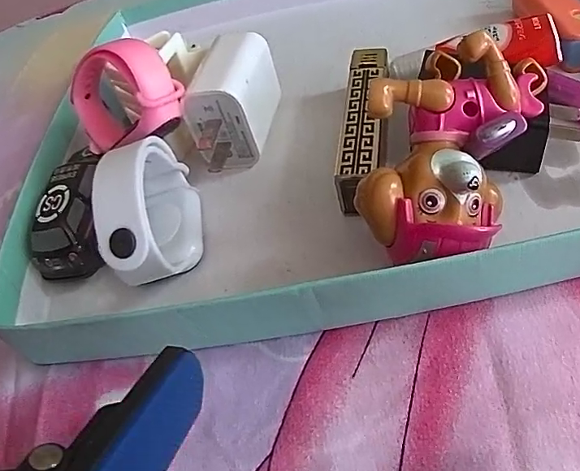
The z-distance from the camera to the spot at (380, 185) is 140 millimetres.
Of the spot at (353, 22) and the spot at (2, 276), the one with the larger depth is the spot at (353, 22).
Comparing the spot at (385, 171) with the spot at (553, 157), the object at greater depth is the spot at (553, 157).
